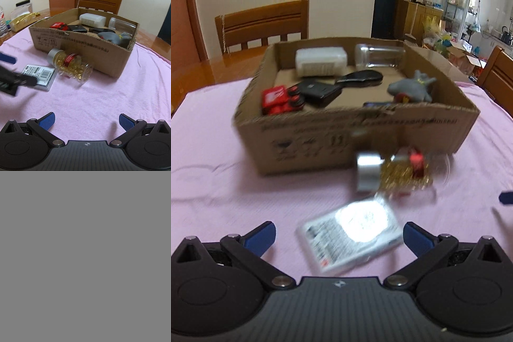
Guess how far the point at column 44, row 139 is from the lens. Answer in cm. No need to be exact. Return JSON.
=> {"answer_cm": 6}
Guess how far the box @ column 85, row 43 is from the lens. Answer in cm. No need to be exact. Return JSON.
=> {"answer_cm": 17}
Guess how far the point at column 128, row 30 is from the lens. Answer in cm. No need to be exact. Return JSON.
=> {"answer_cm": 28}
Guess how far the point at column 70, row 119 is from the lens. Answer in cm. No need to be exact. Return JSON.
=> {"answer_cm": 15}
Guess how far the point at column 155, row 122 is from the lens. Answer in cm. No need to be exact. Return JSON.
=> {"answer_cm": 15}
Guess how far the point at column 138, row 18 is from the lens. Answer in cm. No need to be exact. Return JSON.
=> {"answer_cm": 138}
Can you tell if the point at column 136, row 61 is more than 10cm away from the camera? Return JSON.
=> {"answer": true}
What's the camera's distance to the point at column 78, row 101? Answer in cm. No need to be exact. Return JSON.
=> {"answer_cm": 17}
